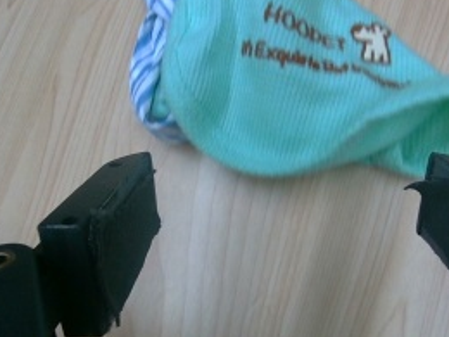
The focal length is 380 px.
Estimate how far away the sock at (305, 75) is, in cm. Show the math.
Physical size ≈ 13.4 cm
Endpoints: (163, 75), (442, 75)
Apparent size = 442 - 163 = 279 px
Depth = focal length · physical size / apparent size = 380 · 13.4 / 279 = 18.3 cm
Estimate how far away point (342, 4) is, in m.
0.195
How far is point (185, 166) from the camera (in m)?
0.204
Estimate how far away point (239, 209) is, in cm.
19.3
